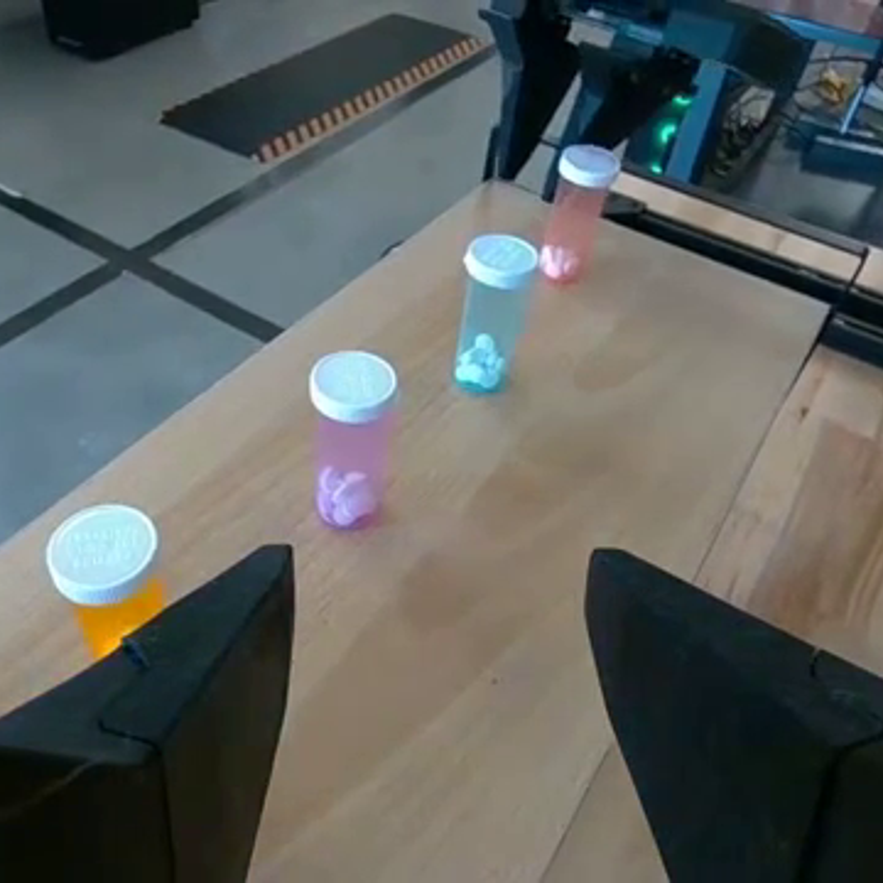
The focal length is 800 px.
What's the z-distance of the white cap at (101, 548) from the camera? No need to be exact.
19cm

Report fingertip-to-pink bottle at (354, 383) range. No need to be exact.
14cm

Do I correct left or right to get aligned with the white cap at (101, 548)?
Left

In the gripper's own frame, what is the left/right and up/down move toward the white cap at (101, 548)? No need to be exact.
8cm to the left, 3cm down

